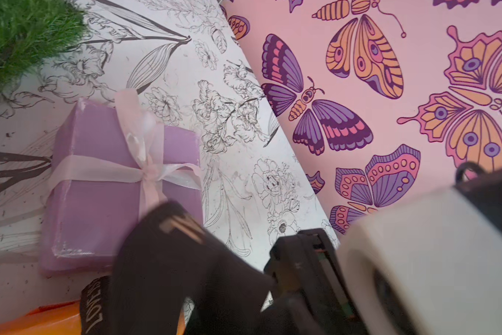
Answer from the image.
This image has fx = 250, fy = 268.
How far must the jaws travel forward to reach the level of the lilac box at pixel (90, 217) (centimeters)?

9.3cm

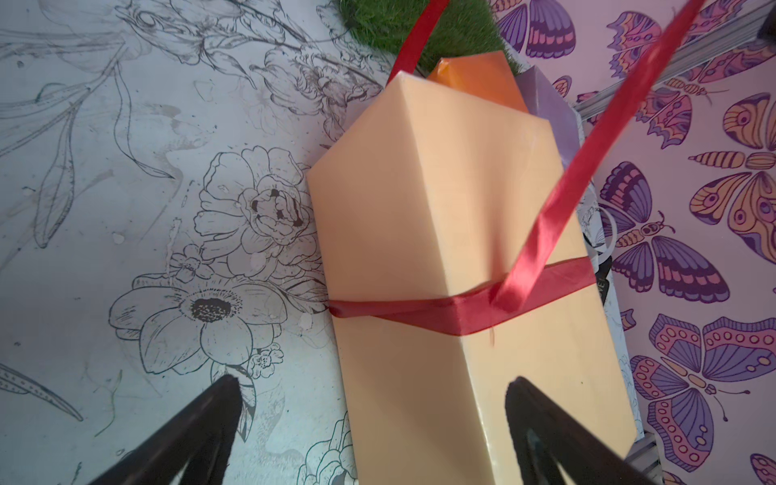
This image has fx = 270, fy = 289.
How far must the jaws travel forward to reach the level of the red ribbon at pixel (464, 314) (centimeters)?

3.3cm

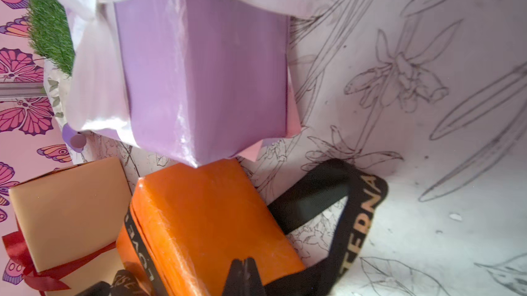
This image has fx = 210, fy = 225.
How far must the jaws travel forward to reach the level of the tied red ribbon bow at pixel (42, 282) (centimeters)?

11.0cm

